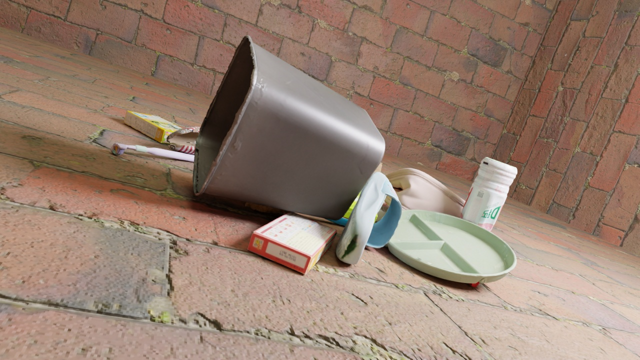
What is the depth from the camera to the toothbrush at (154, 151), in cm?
82.0
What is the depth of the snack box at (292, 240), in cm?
60.5
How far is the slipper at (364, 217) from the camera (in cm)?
69.7
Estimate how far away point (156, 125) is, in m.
1.001
